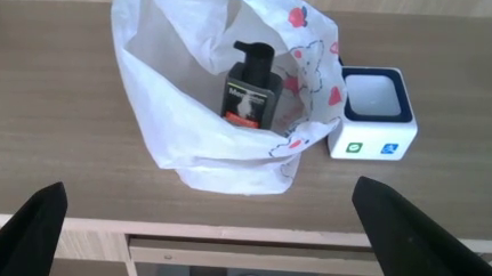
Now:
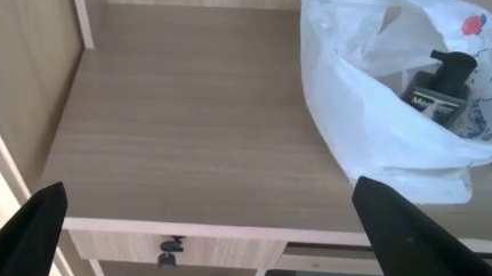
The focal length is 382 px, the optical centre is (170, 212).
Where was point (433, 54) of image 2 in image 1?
[236, 45]
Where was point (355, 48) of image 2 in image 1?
[205, 41]
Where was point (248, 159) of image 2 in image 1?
[84, 151]
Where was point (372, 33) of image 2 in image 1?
[220, 26]
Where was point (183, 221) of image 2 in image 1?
[0, 212]
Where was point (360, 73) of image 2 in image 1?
[141, 64]
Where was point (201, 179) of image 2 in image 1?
[32, 172]
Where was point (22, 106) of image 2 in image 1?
out of view
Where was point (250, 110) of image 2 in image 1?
[102, 103]
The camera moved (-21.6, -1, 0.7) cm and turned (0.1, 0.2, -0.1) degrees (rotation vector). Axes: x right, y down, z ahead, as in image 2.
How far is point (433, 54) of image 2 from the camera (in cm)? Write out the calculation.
Match in image 1: (236, 45)
Lens distortion: too large to triangulate
Estimated depth ≈ 41.2 cm
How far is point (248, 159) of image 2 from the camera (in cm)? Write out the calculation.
Match in image 1: (84, 151)
Lens distortion: small
Without the rotation = (84, 151) rotated by (-0.1, -0.2, 0.1) degrees = (83, 151)
Shift in x = 83 - 248 = -165 px
Pixels from centre = 83 - 170 = -87 px
Depth = (focal length · move right - pixels from centre · move ahead) / shift = (382 · (-21.6) - (-87) · 0.7) / (-165) = (-8251.2 - (-60.9)) / (-165) = -8190.3 / (-165) = 49.6 cm
